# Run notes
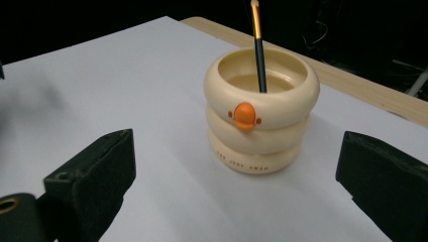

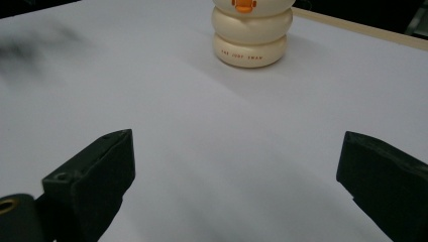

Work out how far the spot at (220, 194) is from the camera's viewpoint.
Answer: 16.8 cm
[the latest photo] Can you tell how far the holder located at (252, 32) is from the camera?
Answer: 25.1 cm
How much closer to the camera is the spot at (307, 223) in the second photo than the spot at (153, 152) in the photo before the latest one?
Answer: 10.5 cm
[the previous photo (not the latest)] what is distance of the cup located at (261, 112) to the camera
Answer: 16.5 cm
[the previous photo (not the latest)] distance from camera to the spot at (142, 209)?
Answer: 20.6 cm
